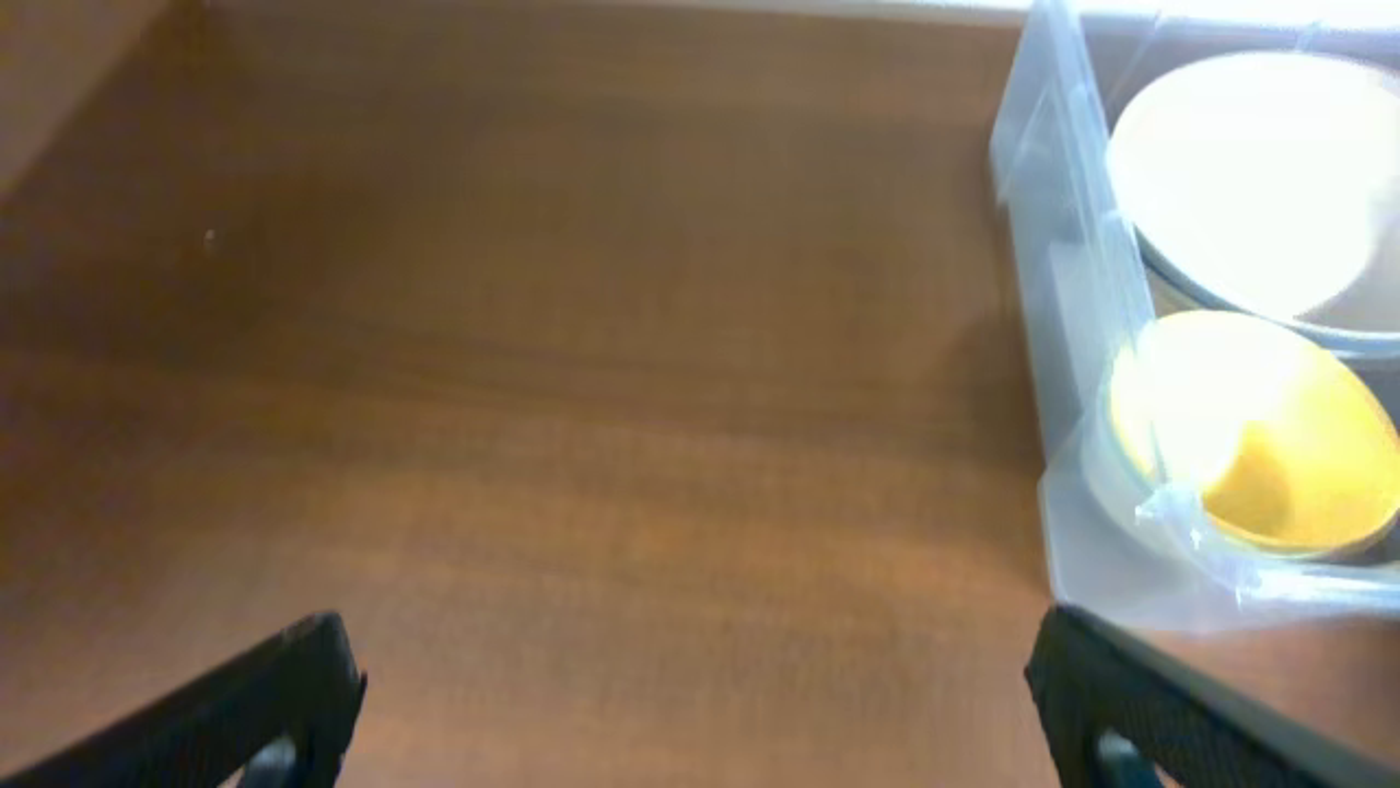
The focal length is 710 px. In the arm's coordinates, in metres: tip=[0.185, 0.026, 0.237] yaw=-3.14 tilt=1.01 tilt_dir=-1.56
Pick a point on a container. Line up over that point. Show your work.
Container: at (1237, 594)
Going straight down, the gripper lands at: (701, 777)
Gap right in the picture ≈ 0.174 m
Gap up in the picture ≈ 0.046 m
Picture right, in the arm's axes = (cos(yaw), sin(yaw)) = (cos(-3.14), sin(-3.14)) = (-1.000, -0.002)
Picture up, in the arm's axes = (-sin(yaw), cos(yaw)) = (0.002, -1.000)
Move = gap right * picture right + gap up * picture up = 0.174 * (-1.000, -0.002) + 0.046 * (0.002, -1.000) = (-0.174, -0.046) m
Target = tip + move = (0.185, 0.026) + (-0.174, -0.046) = (0.011, -0.020) m
Distance to move = sqrt((-0.174)^2 + (-0.046)^2) = 0.180 m
Lined up before the move (within 0.02 m)? 0.180 >= 0.02, so no
